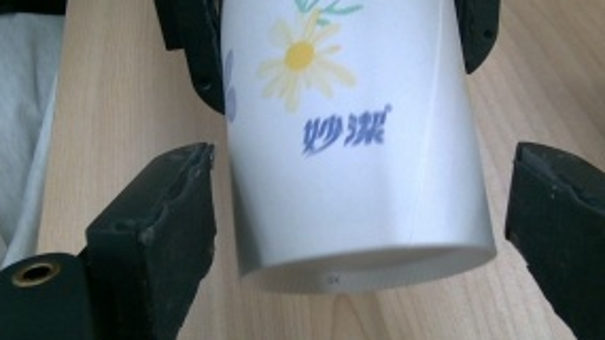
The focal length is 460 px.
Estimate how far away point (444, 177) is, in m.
0.084
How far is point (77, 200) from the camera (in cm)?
21.1
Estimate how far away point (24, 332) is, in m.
0.055
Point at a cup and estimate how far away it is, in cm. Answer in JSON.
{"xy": [353, 107], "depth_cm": 8.4}
